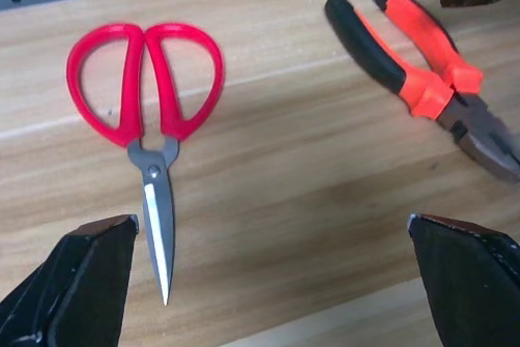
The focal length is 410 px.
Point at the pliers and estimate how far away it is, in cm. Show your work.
Pixel: (442, 95)
Edges: (409, 106), (460, 55)
Span in pixels = √((460 − 409)² + (106 − 55)²) = 72 px
Real span ≈ 4.2 cm
Distance = focal length × real span ÷ span in pixels = 410 × 4.2 ÷ 72 = 23.9 cm
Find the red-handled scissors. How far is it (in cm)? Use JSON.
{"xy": [154, 163], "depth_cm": 20.8}
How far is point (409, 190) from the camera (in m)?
0.21
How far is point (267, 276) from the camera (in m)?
0.19
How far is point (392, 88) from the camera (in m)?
0.23
